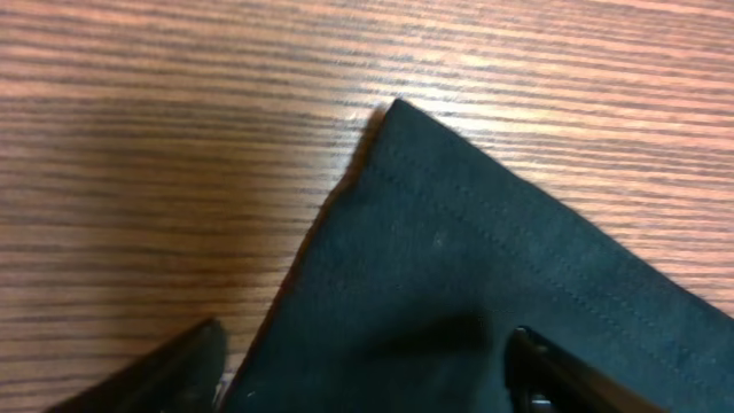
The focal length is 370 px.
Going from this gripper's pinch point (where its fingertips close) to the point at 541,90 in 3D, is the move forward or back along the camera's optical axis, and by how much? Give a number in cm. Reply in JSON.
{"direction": "forward", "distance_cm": 1.8}

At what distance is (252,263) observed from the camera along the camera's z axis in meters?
0.100

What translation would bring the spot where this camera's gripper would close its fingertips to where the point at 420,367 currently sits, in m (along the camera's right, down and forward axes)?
(0.016, 0.012, 0.011)

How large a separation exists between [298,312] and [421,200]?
45mm

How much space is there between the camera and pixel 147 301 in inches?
3.78

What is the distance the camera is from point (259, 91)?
3.89 inches

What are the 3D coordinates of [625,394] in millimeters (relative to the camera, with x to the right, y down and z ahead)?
(42, 31, 61)

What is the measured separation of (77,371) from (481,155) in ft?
0.398

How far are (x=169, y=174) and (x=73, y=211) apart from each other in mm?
24

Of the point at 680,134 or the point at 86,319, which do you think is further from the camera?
the point at 680,134

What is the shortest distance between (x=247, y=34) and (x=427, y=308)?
89 millimetres

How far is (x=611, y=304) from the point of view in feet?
0.375

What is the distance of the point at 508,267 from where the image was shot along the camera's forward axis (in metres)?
0.108

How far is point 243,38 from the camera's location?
0.097m

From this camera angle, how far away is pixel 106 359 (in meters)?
0.095

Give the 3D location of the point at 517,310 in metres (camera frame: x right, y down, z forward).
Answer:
(0.044, 0.030, 0.110)

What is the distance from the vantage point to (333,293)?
101 millimetres

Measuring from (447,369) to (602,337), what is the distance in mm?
51

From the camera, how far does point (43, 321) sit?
9.2 cm

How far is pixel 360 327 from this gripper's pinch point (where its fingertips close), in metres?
0.008

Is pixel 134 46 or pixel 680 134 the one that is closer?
pixel 134 46

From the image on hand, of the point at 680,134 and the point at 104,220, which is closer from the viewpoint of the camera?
the point at 104,220

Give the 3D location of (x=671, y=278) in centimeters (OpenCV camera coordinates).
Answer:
(10.2, 2.4, 12.4)

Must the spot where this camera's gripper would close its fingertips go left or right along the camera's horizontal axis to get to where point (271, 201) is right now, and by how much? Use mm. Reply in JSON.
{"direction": "left", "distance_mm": 25}

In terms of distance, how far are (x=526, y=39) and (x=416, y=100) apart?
40 millimetres
